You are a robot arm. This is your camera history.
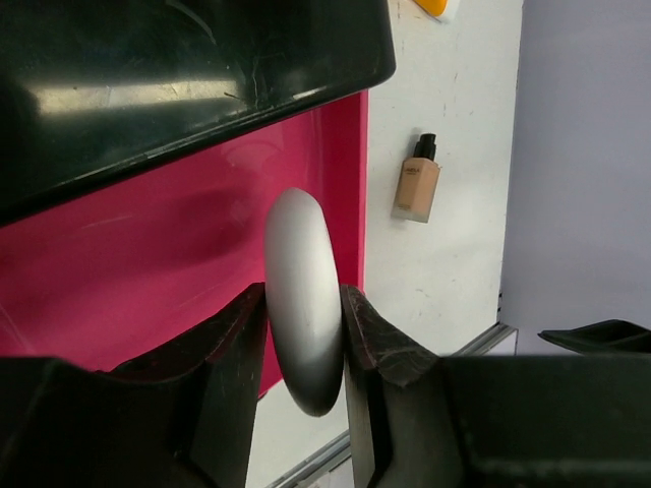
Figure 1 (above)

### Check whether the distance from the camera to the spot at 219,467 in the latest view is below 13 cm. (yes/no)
yes

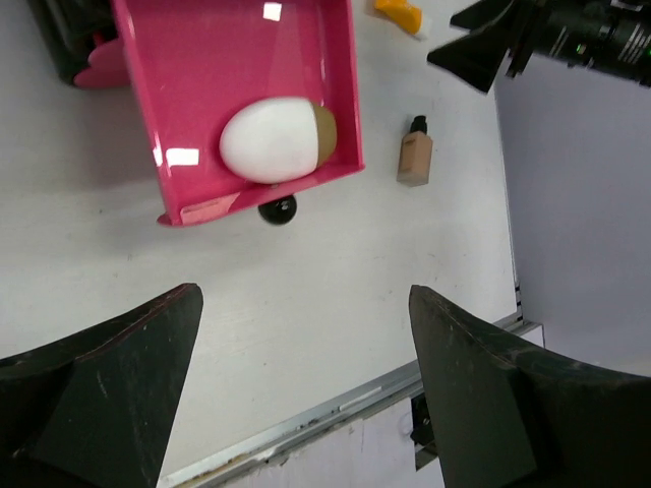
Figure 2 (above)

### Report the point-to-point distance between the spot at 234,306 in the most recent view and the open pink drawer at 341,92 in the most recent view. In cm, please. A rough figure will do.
23 cm or so.

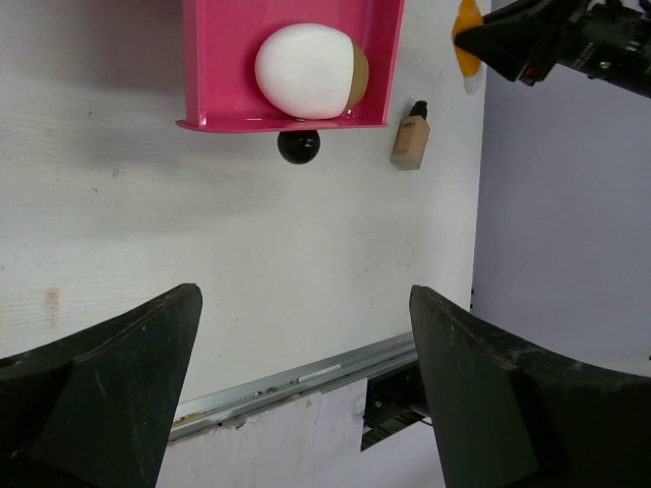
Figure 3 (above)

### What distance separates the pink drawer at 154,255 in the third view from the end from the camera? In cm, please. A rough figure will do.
17 cm.

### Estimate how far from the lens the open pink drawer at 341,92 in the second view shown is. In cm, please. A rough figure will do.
The depth is 32 cm.

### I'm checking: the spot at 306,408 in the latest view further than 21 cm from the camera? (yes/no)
yes

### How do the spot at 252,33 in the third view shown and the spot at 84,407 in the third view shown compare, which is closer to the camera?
That would be the spot at 84,407 in the third view shown.

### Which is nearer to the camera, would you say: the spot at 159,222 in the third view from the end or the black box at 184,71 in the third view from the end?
The black box at 184,71 in the third view from the end is closest.

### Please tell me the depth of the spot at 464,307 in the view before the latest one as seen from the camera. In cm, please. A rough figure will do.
Estimated at 65 cm.

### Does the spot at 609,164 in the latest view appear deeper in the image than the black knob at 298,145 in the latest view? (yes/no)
yes

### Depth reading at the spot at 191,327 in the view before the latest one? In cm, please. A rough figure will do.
Roughly 14 cm from the viewpoint.

